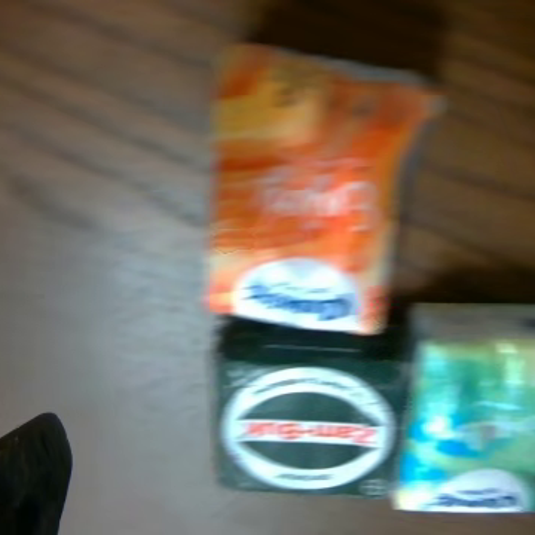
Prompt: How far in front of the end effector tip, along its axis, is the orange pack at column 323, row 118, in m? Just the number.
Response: 0.046

